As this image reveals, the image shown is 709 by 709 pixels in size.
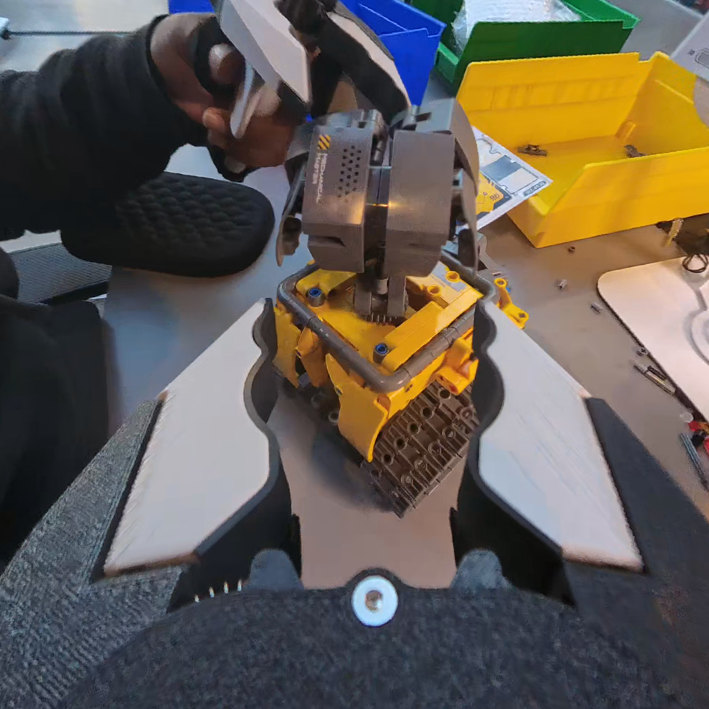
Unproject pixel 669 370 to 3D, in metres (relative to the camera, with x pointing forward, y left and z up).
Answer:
(0.321, -0.265, -0.012)

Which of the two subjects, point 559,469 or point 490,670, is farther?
point 559,469

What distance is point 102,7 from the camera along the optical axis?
2610mm

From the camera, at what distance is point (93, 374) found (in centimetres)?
29.6

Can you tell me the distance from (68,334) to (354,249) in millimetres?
258

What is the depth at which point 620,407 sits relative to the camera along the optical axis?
0.998 feet

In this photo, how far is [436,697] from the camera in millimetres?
45

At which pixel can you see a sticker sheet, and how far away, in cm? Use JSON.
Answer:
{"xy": [507, 172], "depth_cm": 39.5}

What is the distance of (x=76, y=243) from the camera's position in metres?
0.37

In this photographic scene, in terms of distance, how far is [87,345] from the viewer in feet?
1.02

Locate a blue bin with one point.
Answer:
(393, 32)

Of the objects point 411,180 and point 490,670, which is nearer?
point 490,670

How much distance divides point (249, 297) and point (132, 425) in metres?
0.28

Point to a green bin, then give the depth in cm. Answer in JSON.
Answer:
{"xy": [523, 26], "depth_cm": 51.6}

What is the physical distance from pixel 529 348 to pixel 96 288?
47.7 centimetres

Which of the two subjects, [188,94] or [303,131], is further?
[188,94]

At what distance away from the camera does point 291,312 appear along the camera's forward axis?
0.21 meters

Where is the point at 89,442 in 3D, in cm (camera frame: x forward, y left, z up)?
(26.3, 16.2, -5.3)

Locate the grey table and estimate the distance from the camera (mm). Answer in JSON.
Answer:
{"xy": [170, 328], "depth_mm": 338}

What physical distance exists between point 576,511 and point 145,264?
38.7 cm

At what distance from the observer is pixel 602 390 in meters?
0.31
